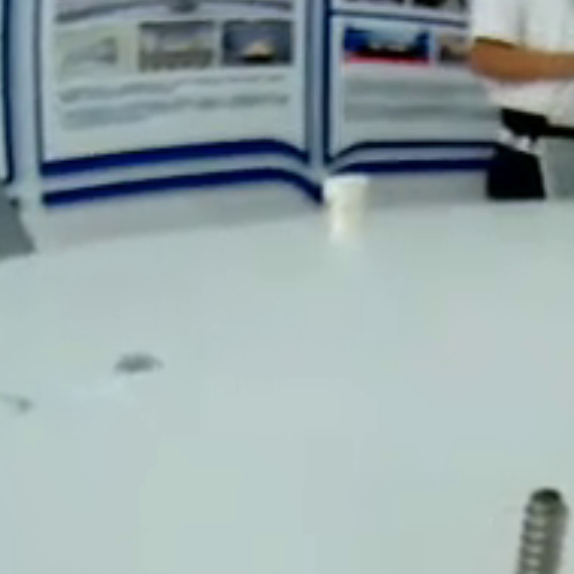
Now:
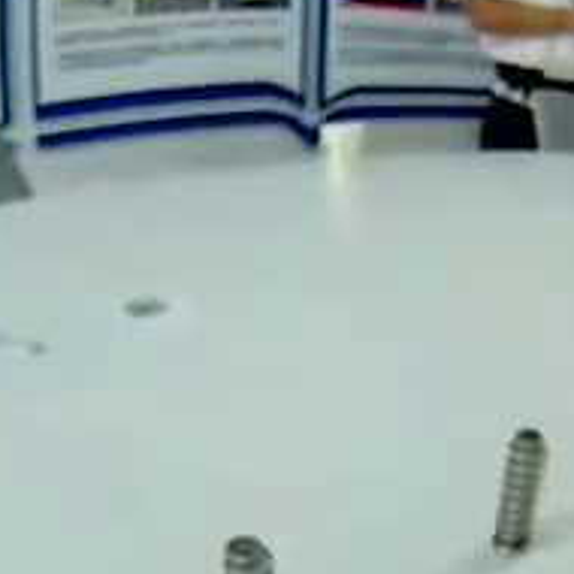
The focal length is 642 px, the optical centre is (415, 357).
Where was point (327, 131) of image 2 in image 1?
[331, 185]
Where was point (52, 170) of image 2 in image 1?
[56, 227]
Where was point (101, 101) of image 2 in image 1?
[106, 158]
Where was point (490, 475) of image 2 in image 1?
[505, 543]
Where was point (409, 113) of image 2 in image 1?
[414, 167]
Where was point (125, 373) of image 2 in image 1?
[111, 432]
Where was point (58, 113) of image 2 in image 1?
[63, 170]
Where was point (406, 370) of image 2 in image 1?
[411, 426]
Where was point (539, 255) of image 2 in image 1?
[550, 302]
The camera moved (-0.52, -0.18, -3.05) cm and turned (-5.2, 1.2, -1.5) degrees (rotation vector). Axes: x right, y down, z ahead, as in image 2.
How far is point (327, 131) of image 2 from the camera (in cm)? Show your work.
In image 1: (331, 185)
Lens distortion: too large to triangulate
Depth ≈ 95.8 cm
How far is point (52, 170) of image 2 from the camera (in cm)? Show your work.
In image 1: (56, 227)
Lens distortion: too large to triangulate
Depth ≈ 182.6 cm
